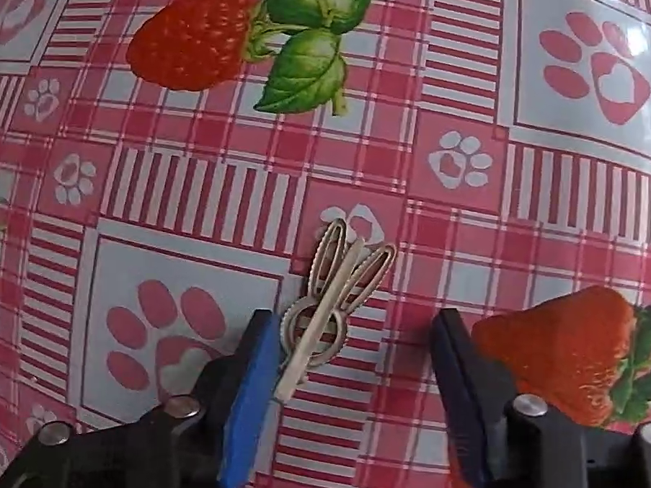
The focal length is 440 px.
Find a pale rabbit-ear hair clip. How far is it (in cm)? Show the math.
Pixel: (338, 284)
Endpoints: (280, 377), (362, 240)
Apparent span = sqrt((362 - 280)**2 + (377 - 240)**2) = 160 px
Real span ~ 4.7 cm
Depth = focal length * real span / apparent span = 440 * 4.7 / 160 = 12.9 cm
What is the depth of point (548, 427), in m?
0.07
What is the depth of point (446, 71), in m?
0.14
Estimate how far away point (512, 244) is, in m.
0.13
